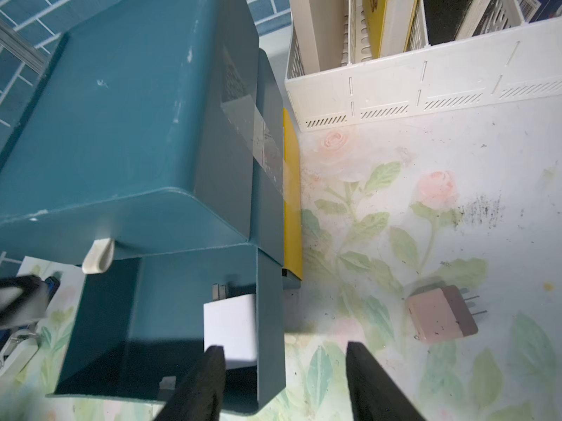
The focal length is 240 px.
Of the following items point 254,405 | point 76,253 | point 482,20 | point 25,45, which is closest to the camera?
point 254,405

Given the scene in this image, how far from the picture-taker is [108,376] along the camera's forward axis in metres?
0.22

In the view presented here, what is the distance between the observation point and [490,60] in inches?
10.33

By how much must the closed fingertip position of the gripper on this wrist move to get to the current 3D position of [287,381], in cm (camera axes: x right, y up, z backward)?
(0.8, -12.3, -16.3)

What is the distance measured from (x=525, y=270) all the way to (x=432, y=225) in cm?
8.6

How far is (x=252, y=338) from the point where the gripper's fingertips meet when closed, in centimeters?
10.1

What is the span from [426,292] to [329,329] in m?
0.11

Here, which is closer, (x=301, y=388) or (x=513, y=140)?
(x=301, y=388)

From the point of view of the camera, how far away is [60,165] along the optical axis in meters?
0.14

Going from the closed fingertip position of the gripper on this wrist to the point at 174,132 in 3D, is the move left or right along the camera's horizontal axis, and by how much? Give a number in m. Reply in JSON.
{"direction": "left", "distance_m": 0.051}

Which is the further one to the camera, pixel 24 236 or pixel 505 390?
pixel 505 390

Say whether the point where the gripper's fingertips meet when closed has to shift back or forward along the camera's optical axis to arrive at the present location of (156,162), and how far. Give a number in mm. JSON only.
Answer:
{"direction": "forward", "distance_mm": 19}

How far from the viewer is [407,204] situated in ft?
0.96

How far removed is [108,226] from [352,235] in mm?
250

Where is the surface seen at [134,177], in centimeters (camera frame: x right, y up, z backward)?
(-7.1, 1.5, -11.4)

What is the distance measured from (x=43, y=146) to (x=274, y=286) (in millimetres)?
190

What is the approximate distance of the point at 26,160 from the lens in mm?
160

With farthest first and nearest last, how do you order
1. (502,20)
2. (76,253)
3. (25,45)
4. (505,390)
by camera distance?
(25,45)
(502,20)
(505,390)
(76,253)

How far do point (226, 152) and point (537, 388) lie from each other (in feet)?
1.01

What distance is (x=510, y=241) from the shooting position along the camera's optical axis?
0.803 ft

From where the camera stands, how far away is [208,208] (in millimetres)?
121

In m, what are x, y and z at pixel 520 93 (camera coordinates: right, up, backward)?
(0.285, 0.130, -0.289)

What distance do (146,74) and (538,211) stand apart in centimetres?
37.2

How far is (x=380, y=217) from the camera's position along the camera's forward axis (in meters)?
0.29

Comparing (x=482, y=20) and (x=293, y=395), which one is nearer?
(x=293, y=395)

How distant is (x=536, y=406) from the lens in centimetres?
19.5

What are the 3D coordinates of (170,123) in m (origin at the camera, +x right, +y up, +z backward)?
(-0.056, 0.041, -0.121)
